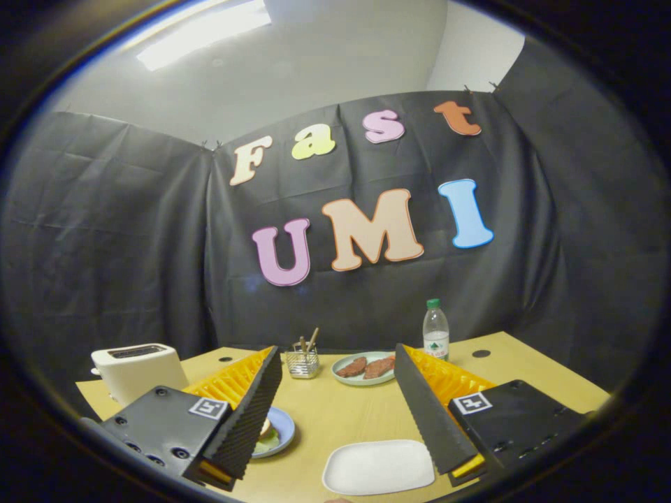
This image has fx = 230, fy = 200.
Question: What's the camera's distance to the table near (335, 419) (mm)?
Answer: 348mm

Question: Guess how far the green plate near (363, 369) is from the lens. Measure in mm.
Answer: 577mm

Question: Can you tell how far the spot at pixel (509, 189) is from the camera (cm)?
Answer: 73.4cm

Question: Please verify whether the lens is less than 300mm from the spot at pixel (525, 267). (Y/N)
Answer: N

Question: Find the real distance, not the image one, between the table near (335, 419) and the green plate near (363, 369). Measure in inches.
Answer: 9.6in

